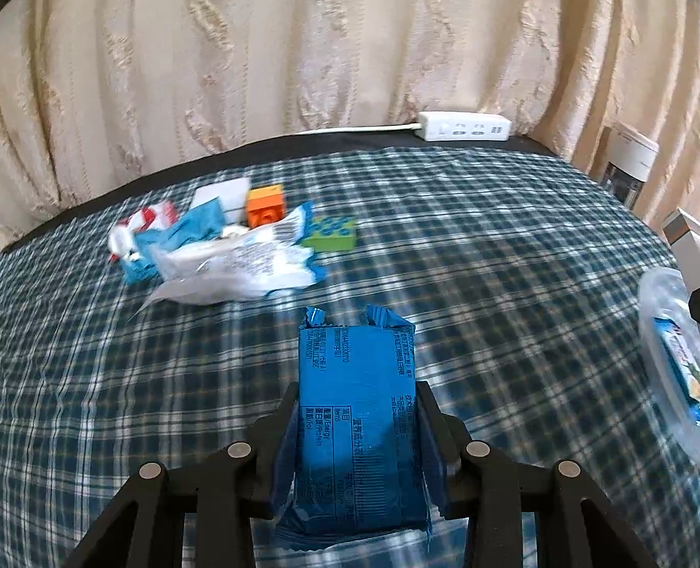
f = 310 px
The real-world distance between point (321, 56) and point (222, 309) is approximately thirty-seven centimetres.
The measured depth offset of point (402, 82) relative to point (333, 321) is twenty-one centimetres.
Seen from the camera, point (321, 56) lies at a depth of thirty-five centimetres.
